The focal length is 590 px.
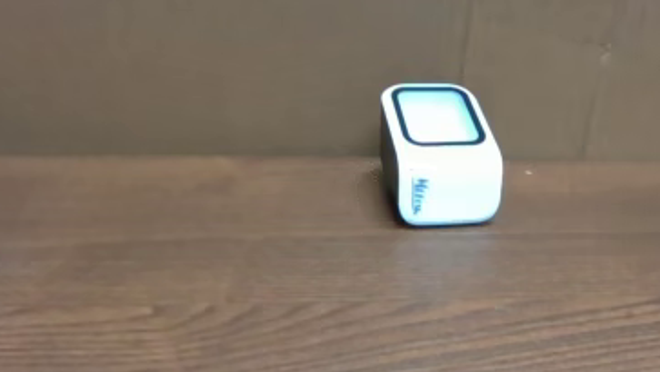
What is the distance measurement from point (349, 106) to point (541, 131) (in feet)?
0.686

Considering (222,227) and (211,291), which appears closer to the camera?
(211,291)

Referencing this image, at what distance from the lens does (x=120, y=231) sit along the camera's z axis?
48.7cm

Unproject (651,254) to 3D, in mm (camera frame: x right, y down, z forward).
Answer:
(263, 56, 457)

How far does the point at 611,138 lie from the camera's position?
2.070 feet

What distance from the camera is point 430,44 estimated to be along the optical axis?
0.591 m

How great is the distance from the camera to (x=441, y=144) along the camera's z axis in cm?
48.4

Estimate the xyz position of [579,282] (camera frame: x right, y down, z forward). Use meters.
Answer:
(0.187, 0.071, 0.422)

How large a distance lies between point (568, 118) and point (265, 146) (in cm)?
32.5

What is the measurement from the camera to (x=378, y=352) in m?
0.352

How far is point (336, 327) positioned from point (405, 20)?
332 millimetres

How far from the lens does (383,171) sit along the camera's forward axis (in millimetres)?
579

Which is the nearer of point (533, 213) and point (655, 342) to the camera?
point (655, 342)

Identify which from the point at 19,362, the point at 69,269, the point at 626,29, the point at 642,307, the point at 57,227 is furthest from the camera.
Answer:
the point at 626,29

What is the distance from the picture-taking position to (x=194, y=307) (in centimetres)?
39.5

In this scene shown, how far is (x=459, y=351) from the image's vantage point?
1.158 feet

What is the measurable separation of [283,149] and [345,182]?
101mm

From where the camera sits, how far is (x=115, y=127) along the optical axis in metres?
0.637

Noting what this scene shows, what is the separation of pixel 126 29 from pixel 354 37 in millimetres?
218

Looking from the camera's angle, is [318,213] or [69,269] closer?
[69,269]

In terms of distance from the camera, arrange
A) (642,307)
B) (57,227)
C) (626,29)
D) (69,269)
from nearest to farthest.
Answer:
(642,307)
(69,269)
(57,227)
(626,29)

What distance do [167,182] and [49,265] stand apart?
0.151 m

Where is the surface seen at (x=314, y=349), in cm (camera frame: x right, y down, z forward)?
(-0.9, 10.0, 35.6)
